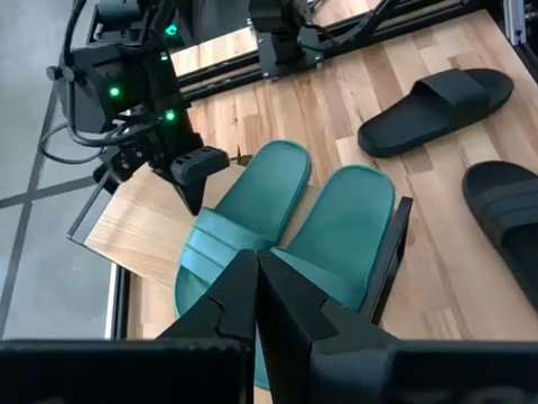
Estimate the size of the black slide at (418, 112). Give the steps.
Physical size: about 24.2 cm
Edge pixels: (359, 138), (506, 75)
Apparent size = sqrt((506 - 359)^2 + (138 - 75)^2) = 160 px
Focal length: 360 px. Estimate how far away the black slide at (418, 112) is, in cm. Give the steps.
Depth = focal length * physical size / apparent size = 360 * 24.2 / 160 = 54.5 cm
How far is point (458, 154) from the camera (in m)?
0.561
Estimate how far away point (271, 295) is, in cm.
8.0
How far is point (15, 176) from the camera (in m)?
2.339
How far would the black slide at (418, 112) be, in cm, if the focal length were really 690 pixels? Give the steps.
Depth = focal length * physical size / apparent size = 690 * 24.2 / 160 = 104.4 cm
